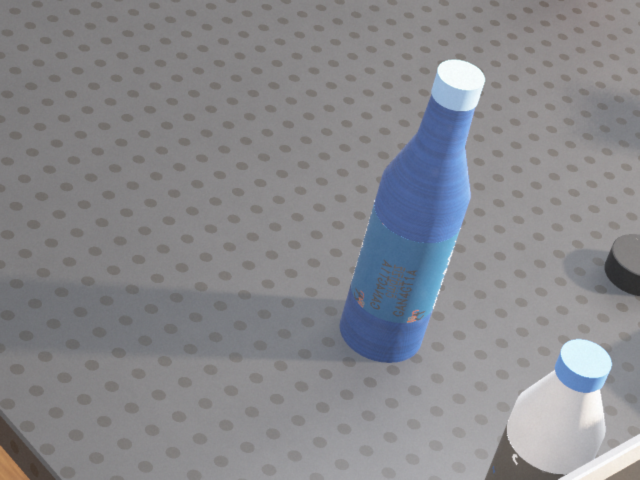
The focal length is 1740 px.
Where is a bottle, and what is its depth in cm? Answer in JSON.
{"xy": [556, 419], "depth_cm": 101.1}
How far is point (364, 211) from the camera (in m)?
1.332
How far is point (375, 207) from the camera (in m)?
1.154
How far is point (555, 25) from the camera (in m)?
1.576
